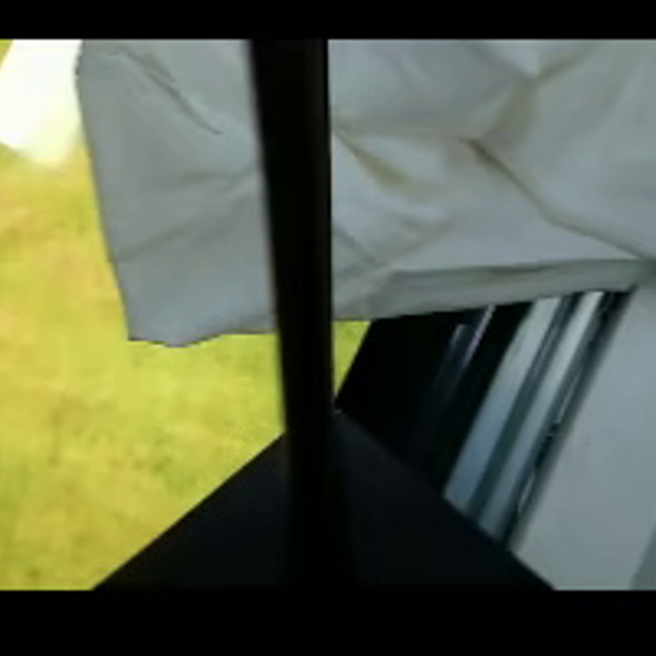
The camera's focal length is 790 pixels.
Measured from the camera, the spot at (270, 346) is 36.1 cm away.
The 3D distance between the spot at (57, 467) and the spot at (260, 231) comes to 14.1 cm.
The range from the camera to the spot at (260, 231) is 35.3 cm.
The spot at (654, 145) appears at a camera distance of 36.4 cm.
The distance from the camera to the spot at (149, 283) is 35.2 cm.
The spot at (510, 175) lies at roughly 37.0 cm from the camera.
